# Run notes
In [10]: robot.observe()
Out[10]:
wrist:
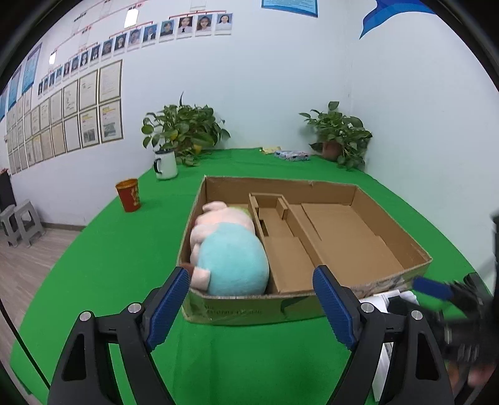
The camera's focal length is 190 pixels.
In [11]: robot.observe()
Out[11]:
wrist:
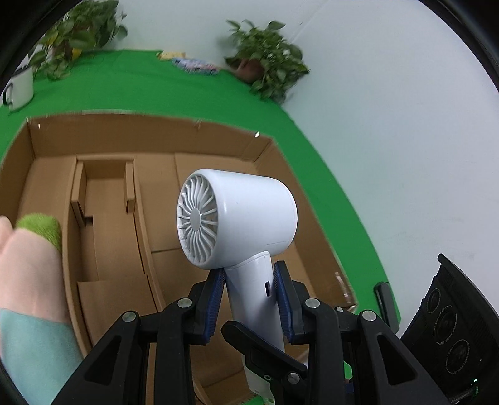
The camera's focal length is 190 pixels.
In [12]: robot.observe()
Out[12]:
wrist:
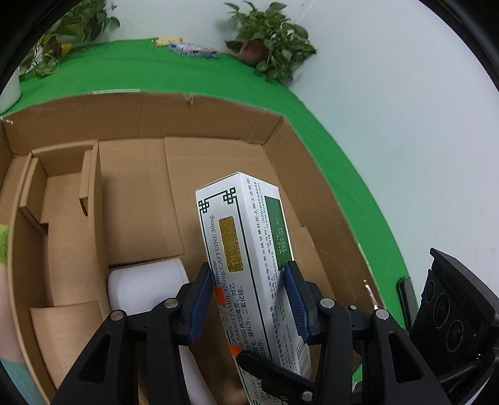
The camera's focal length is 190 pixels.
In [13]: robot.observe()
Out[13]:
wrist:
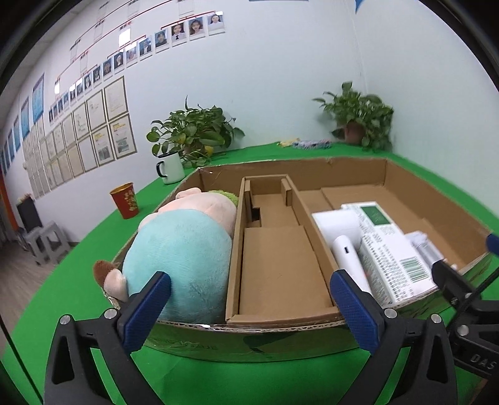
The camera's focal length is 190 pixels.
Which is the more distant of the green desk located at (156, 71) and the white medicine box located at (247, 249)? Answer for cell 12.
the green desk
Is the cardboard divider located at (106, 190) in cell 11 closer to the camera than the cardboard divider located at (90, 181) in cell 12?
nope
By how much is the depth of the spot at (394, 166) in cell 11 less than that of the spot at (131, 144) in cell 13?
66.4 cm
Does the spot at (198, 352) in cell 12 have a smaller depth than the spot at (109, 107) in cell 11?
yep
